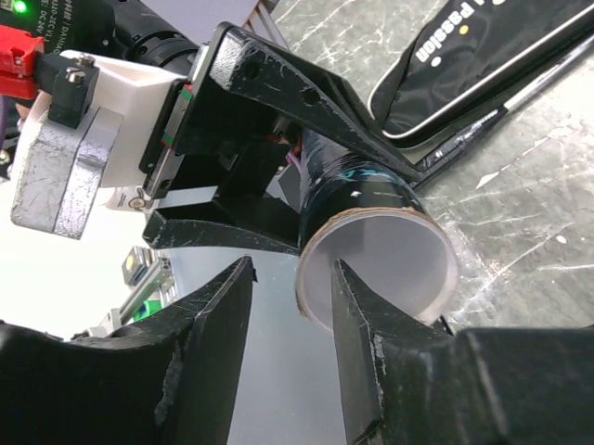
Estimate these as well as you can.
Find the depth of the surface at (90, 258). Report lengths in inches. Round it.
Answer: Roughly 90 in.
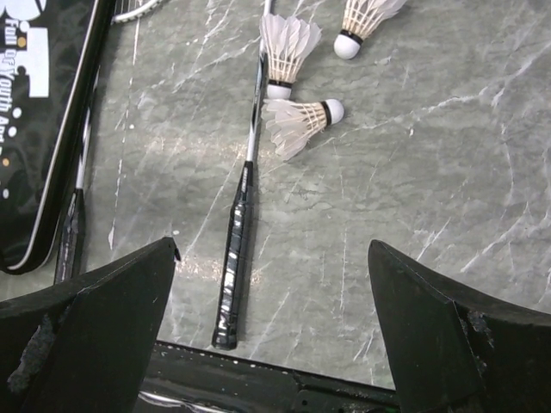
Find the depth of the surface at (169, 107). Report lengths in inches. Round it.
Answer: Roughly 16 in.
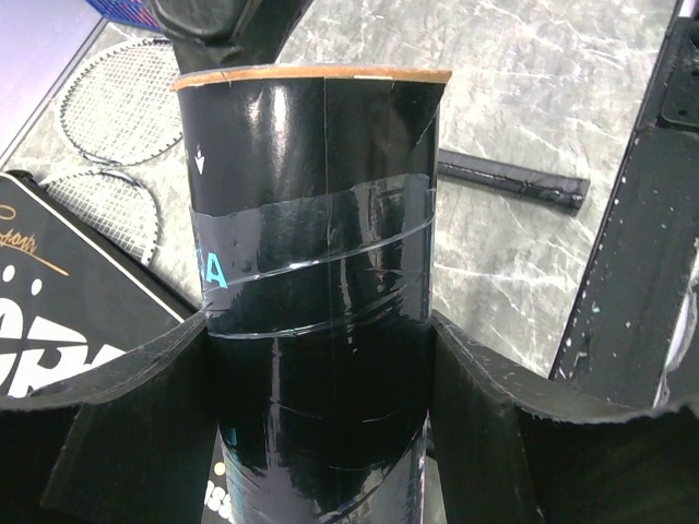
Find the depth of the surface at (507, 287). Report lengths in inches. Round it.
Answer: Roughly 13 in.
